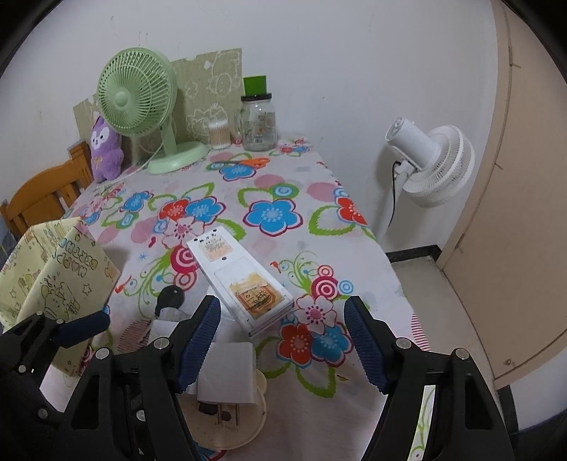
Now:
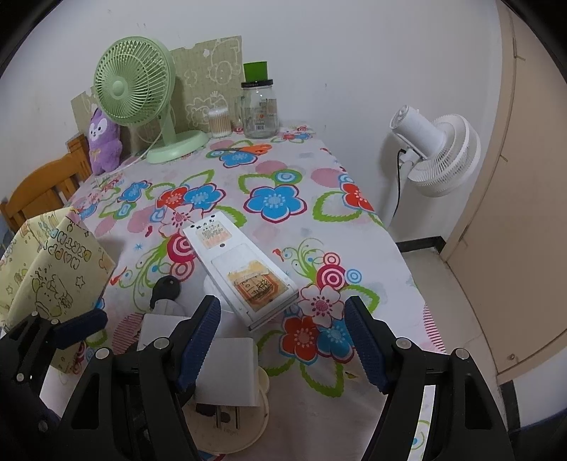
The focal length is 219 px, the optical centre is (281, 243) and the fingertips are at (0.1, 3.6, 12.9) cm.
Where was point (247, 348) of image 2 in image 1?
[247, 351]
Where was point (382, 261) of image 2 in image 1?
[373, 273]
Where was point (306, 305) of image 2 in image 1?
[301, 314]
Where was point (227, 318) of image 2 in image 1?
[229, 326]
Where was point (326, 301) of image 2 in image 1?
[319, 310]
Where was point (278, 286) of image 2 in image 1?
[275, 297]
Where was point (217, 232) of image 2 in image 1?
[219, 246]
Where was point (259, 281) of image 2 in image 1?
[258, 292]
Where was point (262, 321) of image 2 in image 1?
[260, 328]
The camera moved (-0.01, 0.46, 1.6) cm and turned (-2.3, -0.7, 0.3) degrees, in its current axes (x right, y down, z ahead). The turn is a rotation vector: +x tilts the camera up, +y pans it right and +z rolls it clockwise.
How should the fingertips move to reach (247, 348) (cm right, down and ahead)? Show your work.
In image 1: (247, 351)
Lens distortion: small
Corrected for the turn = (247, 351) rotated by (2.3, 0.7, -0.3) degrees = (251, 340)
Shift in y = 340 - 348 = -8 px, too small to triangulate
Depth ≈ 12.4 cm
Right of the camera ≈ -2.1 cm
Down from the camera ≈ 6.6 cm
Offset = (right, down, depth) - fingertips = (-2.1, 6.6, 12.4) - (0.1, 3.6, 12.9) = (-2.2, 3.0, -0.5) cm
Between the fingers? no
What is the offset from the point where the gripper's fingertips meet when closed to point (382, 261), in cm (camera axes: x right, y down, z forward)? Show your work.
In image 1: (373, 273)
Lens distortion: small
Corrected for the turn = (373, 273) rotated by (2.3, 0.7, -0.3) degrees = (376, 264)
Shift in x = 376 - 382 = -6 px, too small to triangulate
Depth ≈ 20.6 cm
Right of the camera ≈ 10.3 cm
Down from the camera ≈ 1.9 cm
Offset = (right, down, depth) - fingertips = (10.3, 1.9, 20.6) - (0.1, 3.6, 12.9) = (10.2, -1.7, 7.7) cm
Between the fingers? no
